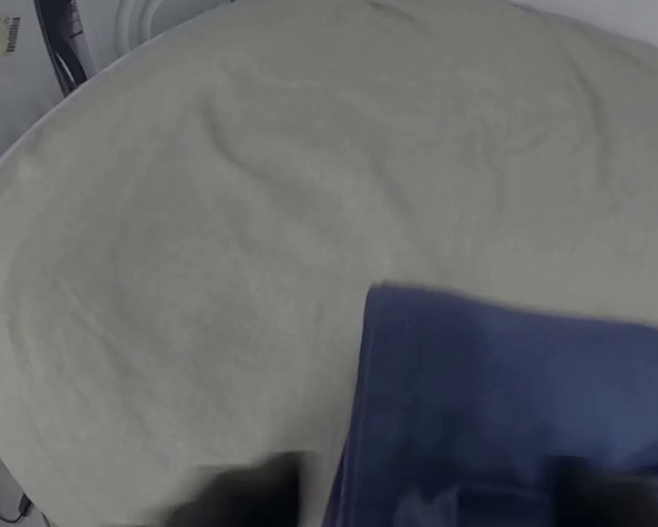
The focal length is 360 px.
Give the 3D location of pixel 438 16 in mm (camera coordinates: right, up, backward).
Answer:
(158, 436, -525)

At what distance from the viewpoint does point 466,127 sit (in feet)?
0.882

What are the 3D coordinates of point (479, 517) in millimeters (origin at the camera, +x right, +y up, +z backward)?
(52, -97, -106)

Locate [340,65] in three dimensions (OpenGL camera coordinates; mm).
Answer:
(1, 218, -371)

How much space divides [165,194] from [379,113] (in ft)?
0.596

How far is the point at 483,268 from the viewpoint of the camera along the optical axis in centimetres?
18.0

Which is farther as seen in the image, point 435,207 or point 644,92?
point 644,92

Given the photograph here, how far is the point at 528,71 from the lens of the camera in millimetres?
350

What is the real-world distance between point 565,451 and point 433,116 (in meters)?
0.265

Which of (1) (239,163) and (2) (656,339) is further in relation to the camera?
(1) (239,163)

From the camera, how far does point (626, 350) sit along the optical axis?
13.5cm

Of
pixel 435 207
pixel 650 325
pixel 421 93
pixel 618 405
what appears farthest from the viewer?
pixel 421 93

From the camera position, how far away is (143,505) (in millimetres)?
133

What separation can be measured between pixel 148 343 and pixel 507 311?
0.619ft

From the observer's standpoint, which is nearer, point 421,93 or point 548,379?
point 548,379

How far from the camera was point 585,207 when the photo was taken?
20.0cm

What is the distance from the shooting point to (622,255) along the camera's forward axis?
0.172 metres

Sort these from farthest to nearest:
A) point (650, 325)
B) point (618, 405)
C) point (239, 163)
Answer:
point (239, 163) → point (650, 325) → point (618, 405)

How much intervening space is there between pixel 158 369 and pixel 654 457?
0.249 meters

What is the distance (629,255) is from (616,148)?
140 millimetres

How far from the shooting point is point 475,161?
239 mm

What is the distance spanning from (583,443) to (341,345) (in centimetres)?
12.0

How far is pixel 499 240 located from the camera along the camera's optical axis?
0.625 feet
